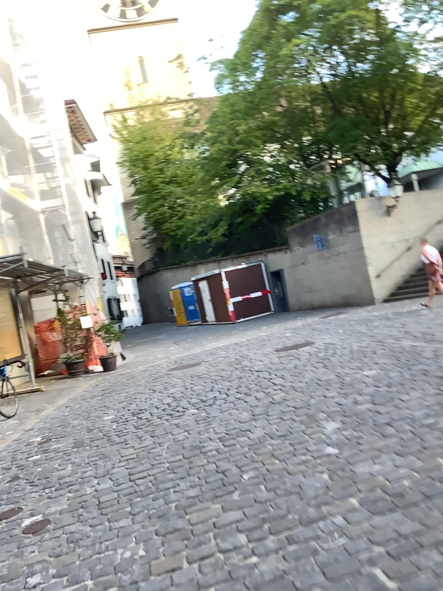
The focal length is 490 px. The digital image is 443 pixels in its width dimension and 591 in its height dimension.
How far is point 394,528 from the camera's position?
2.34 m

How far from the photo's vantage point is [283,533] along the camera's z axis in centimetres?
251

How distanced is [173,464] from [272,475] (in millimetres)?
983

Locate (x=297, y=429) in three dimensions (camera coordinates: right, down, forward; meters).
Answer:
(0.65, 1.18, 4.13)

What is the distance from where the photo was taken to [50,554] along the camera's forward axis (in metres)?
2.87

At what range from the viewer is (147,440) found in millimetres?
4688

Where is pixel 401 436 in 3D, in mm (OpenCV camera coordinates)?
(1284, 1043, 3469)

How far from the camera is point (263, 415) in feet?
15.6

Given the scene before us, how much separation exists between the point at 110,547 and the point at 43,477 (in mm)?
1745

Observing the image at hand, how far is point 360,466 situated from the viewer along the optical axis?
3.12m

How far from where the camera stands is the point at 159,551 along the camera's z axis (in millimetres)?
2629

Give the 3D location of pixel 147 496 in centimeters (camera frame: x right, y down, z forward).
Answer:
(-51, 144, 340)

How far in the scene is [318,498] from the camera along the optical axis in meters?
2.80

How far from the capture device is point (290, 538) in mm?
2455
